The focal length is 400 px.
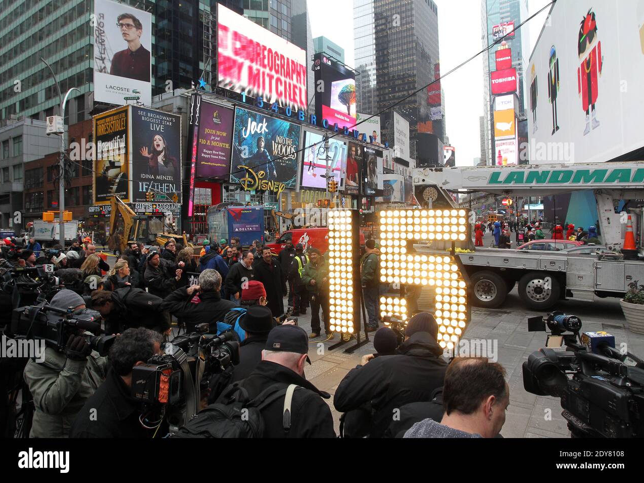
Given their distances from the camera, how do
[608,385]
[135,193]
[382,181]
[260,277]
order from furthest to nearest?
1. [382,181]
2. [135,193]
3. [260,277]
4. [608,385]

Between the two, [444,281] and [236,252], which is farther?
[236,252]

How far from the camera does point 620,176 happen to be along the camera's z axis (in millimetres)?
10258

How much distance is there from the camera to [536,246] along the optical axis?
42.1ft

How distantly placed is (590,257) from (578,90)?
19.0 metres

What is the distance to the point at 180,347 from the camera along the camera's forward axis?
2.82 meters

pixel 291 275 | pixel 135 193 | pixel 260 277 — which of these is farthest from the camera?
pixel 135 193

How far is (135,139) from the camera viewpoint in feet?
104

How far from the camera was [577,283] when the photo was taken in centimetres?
943

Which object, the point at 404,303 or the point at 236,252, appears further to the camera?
the point at 236,252

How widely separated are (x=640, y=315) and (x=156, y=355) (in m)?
9.03

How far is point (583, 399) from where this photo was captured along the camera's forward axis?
8.12 feet

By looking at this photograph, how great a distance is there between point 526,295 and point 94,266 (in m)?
9.77

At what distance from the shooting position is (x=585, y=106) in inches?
885

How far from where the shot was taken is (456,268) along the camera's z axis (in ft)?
16.2

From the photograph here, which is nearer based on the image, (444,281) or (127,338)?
(127,338)

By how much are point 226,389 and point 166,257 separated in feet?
31.2

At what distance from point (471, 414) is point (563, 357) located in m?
1.25

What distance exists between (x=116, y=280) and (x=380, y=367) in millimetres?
5676

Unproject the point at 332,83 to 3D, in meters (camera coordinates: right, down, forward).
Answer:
(1.54, -23.07, 57.97)

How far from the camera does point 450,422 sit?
6.22 ft

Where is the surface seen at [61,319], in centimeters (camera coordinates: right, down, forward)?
(-190, 57, 290)

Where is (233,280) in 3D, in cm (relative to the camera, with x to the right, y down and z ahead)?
(-180, 79, 809)
